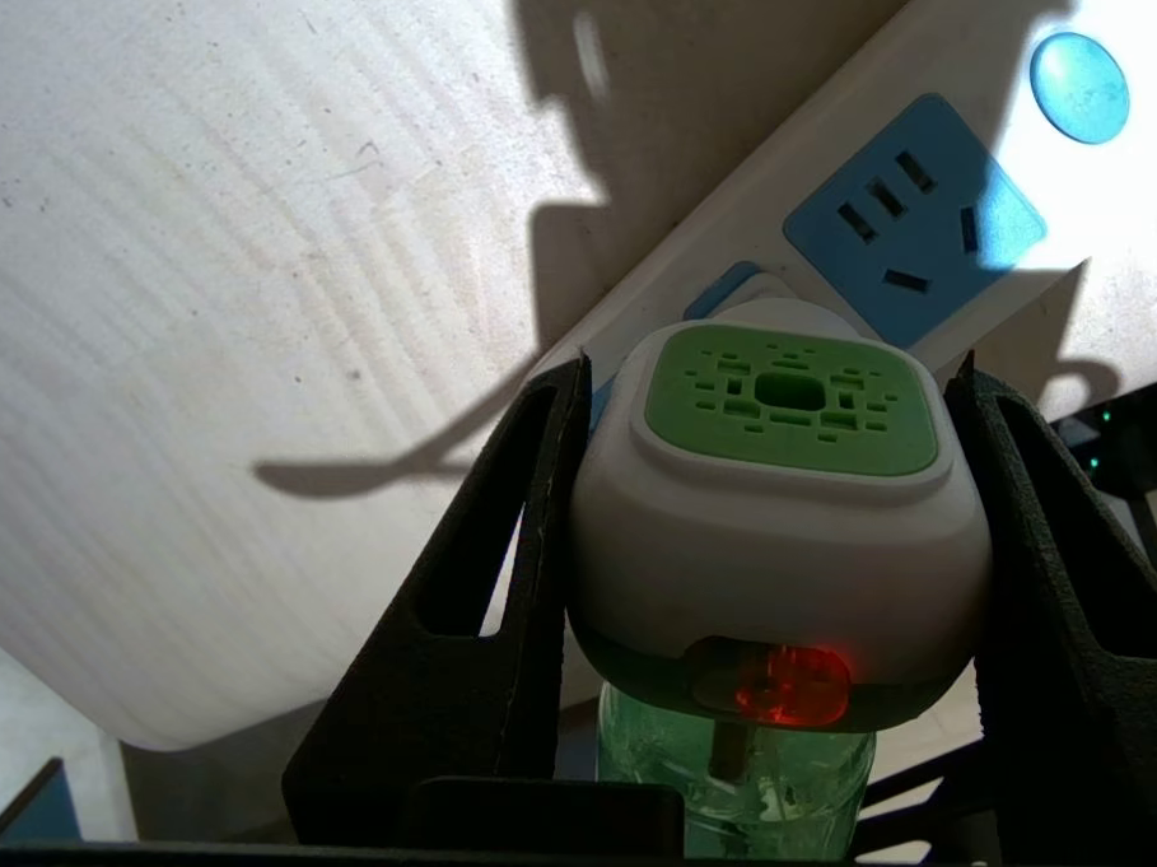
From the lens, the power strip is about 0.14 m away.
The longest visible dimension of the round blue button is 0.02 m.
